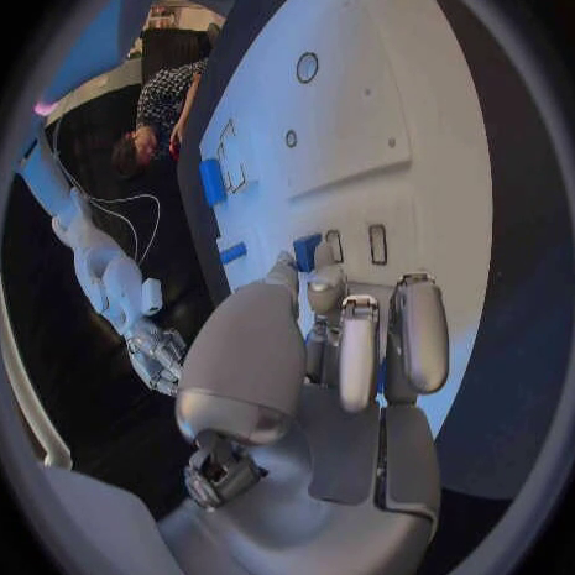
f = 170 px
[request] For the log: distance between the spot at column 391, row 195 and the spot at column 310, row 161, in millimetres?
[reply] I get 65 mm.
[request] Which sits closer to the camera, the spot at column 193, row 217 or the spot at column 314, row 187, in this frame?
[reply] The spot at column 314, row 187.
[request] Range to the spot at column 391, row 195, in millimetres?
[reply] I'd estimate 90 mm.
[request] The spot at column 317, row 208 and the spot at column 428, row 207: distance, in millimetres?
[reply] Roughly 86 mm.
